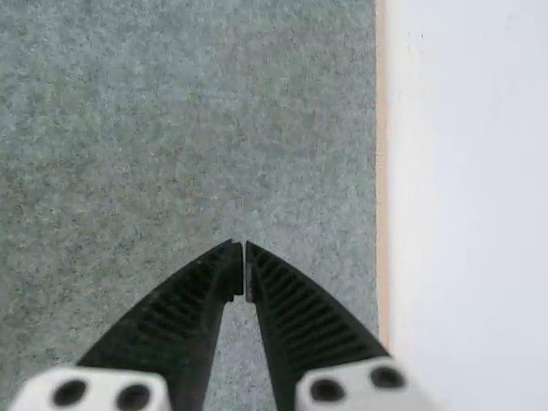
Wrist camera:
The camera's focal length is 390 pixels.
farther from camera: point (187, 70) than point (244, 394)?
nope
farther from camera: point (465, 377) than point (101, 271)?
yep
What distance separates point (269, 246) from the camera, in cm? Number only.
33.0
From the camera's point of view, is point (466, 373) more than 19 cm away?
yep
